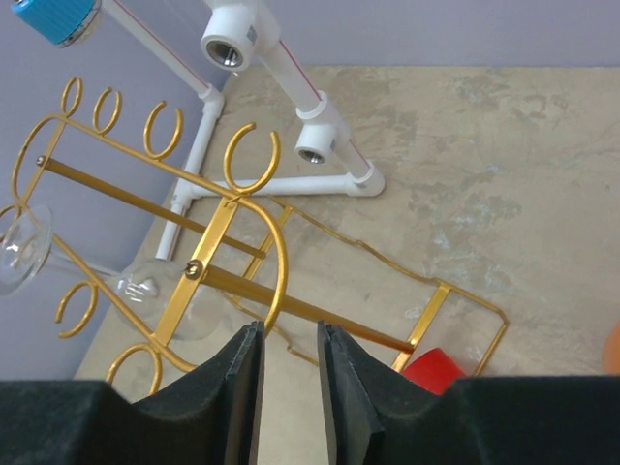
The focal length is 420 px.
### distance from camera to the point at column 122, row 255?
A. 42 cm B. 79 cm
B

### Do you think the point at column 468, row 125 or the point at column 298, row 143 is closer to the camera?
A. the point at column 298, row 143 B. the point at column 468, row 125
A

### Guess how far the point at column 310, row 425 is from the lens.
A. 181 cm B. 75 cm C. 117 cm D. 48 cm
D

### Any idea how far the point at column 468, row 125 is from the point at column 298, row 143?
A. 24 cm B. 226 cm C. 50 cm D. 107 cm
A

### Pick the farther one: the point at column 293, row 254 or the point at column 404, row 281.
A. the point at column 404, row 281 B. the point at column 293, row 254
B

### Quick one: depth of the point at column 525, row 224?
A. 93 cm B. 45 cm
B

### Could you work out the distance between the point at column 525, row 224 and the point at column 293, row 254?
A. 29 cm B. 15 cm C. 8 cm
A

